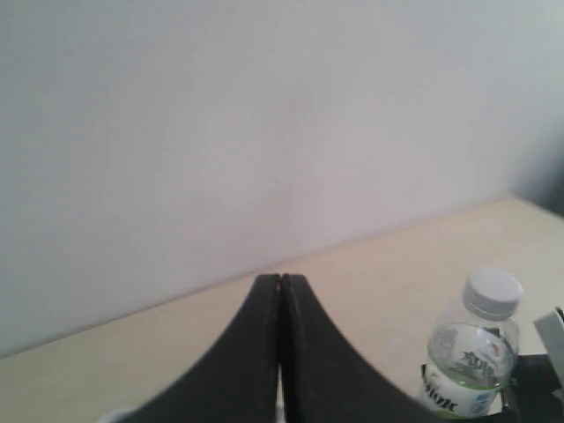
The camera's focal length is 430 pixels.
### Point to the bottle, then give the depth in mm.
467,374, 363 millimetres

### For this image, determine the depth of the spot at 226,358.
The spot at 226,358 has a depth from the camera of 76 millimetres.

